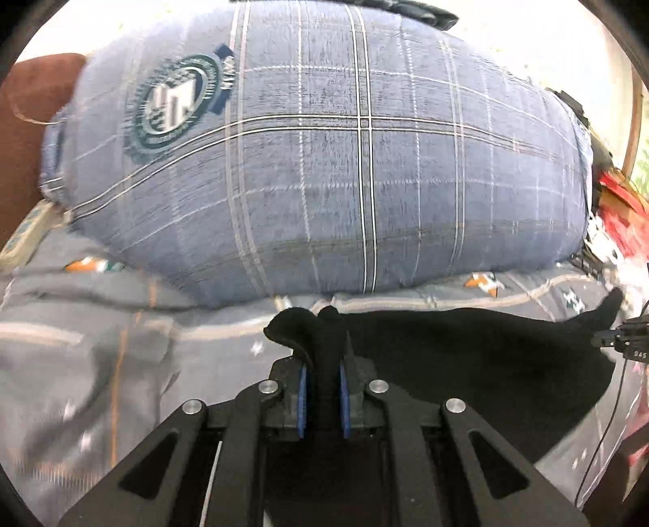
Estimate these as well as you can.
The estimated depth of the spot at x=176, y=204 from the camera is 10 in.
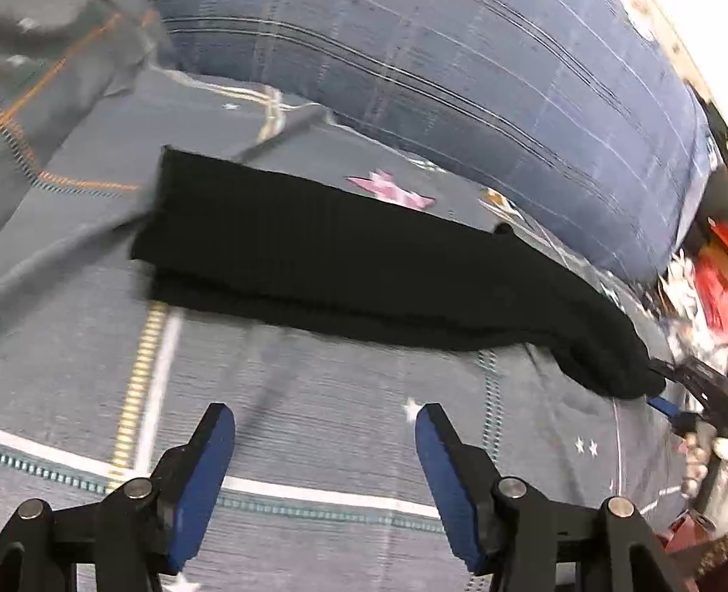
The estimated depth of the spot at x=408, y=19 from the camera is 16 in.
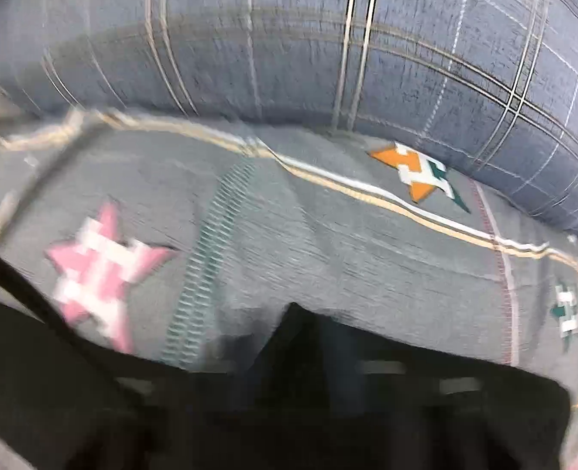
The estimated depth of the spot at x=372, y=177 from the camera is 8 in.
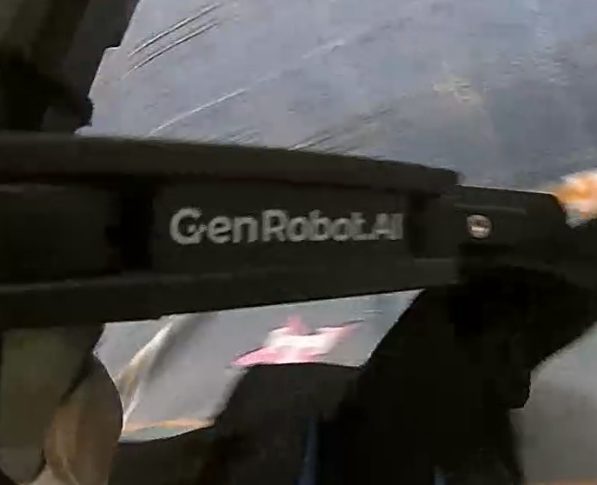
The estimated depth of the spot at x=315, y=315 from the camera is 16 in.
